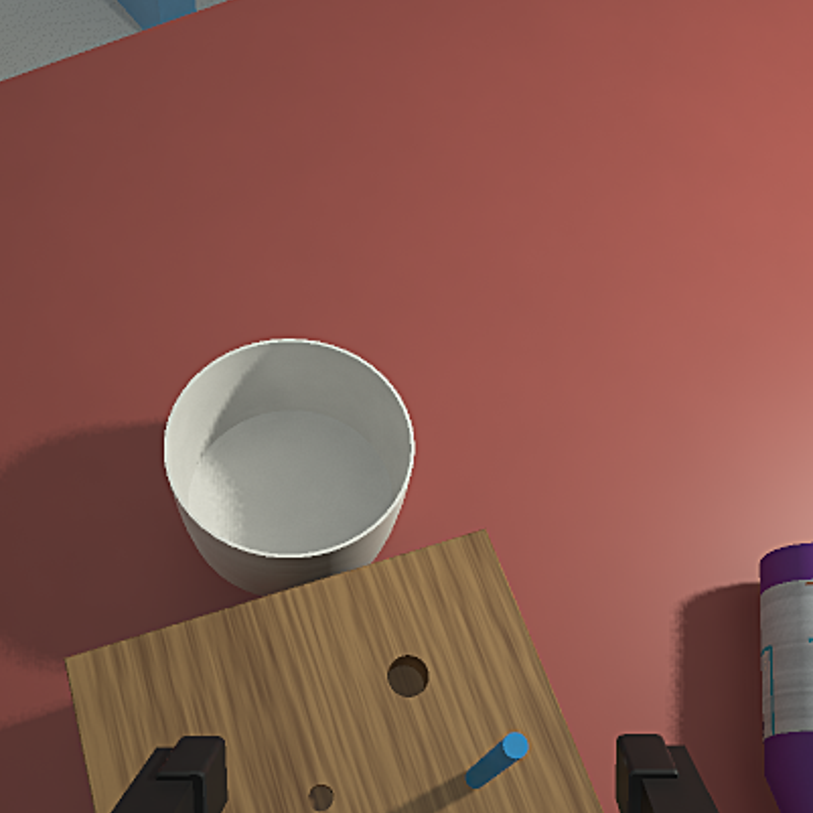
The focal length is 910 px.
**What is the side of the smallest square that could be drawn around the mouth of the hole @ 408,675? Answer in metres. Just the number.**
0.013

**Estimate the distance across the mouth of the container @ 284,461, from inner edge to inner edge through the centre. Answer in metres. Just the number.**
0.085

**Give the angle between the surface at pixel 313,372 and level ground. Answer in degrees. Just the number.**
88

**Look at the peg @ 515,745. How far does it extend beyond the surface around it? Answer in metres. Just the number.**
0.058

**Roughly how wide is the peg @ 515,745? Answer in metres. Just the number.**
0.006

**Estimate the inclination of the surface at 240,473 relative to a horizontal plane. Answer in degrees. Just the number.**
0

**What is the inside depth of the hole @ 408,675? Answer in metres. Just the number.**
0.013

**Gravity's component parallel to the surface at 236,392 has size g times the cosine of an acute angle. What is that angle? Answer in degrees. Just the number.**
2

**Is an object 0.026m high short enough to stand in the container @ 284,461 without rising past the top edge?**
Yes

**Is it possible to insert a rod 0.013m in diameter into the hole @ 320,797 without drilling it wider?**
No

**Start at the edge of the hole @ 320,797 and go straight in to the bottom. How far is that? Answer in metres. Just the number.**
0.004

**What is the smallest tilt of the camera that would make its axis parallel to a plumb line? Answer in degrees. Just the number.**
30

